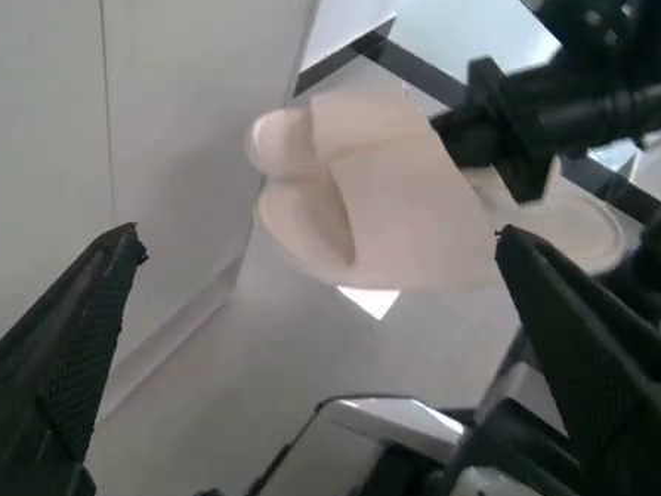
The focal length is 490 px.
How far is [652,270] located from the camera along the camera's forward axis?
544 mm

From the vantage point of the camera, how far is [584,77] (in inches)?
12.85

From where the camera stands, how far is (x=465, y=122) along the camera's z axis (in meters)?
0.343

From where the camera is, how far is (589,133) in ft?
1.075

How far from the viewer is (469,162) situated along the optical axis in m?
0.346

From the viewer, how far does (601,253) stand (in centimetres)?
35.0

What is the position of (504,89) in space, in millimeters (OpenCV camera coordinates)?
(113, -103, 328)

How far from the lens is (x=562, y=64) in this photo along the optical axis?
0.331m

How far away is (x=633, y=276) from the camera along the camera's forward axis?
0.563 meters

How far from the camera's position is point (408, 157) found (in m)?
0.325
